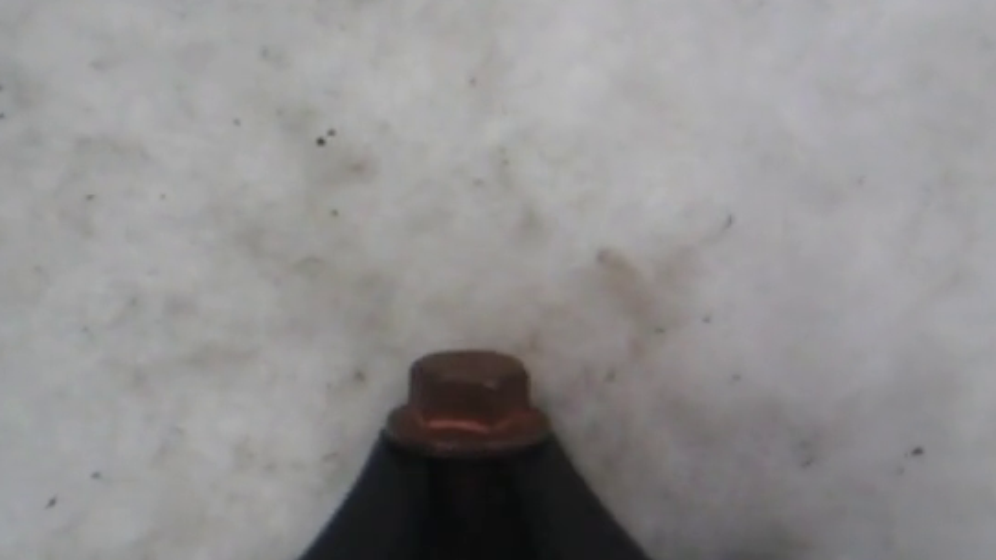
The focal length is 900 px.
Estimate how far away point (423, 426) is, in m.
0.11
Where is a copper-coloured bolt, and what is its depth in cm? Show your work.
Pixel: (467, 403)
Opposite edges: (403, 403), (533, 403)
Size in pixels = 533 - 403 = 130 px
Physical size: about 1.7 cm
Distance from the camera = focal length * physical size / size in pixels = 900 * 1.7 / 130 = 11.8 cm
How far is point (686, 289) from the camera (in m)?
0.12
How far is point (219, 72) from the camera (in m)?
0.12
